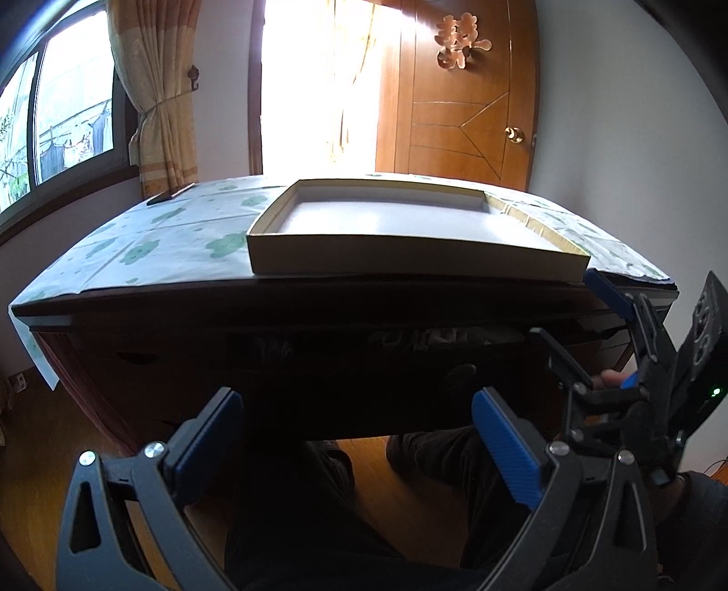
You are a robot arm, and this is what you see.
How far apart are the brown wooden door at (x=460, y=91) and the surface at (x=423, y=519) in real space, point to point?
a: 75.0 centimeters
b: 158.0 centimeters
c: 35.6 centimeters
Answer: b: 158.0 centimeters
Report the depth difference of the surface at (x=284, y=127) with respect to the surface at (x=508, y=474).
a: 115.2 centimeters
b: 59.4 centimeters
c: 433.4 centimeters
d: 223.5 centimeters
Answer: d: 223.5 centimeters
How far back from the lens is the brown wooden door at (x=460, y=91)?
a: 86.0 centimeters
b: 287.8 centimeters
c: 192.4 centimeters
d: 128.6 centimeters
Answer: a: 86.0 centimeters
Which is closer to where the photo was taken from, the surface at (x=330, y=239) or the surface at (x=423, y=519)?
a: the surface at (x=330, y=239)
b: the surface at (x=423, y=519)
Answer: a: the surface at (x=330, y=239)
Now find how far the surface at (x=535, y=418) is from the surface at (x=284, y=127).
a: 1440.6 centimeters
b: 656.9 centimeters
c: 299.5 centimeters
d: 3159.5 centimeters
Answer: c: 299.5 centimeters
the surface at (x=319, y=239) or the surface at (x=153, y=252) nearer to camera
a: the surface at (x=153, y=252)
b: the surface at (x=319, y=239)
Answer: b: the surface at (x=319, y=239)
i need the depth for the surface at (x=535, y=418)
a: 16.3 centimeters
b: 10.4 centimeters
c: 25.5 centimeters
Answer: c: 25.5 centimeters
